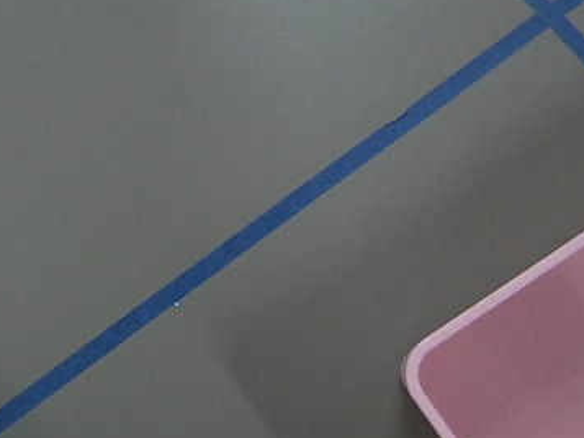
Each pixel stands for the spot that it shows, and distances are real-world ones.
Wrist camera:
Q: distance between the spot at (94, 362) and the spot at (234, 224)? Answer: Estimated: 9.9 cm.
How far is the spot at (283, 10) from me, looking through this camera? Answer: Roughly 40.7 cm.
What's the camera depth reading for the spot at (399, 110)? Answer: About 39.8 cm from the camera.
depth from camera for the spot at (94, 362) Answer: It's roughly 37.7 cm from the lens.
